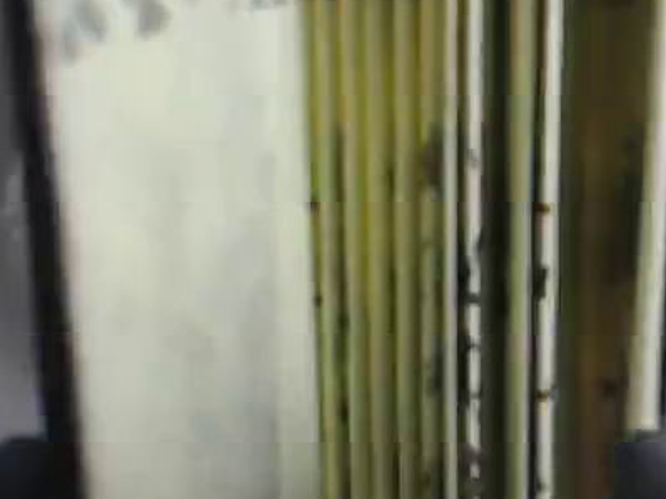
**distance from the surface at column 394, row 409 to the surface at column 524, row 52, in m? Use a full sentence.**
The Euclidean distance from the surface at column 394, row 409 to the surface at column 524, row 52 measures 0.03 m.

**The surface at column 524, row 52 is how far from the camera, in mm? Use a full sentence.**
The surface at column 524, row 52 has a depth from the camera of 119 mm.

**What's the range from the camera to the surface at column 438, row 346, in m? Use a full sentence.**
The surface at column 438, row 346 appears at a camera distance of 0.12 m.

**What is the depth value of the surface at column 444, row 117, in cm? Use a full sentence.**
In this image, the depth of the surface at column 444, row 117 is roughly 12 cm.

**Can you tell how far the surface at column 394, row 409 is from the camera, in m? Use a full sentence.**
The range from the camera to the surface at column 394, row 409 is 0.12 m.

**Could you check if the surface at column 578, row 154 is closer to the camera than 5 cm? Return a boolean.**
False

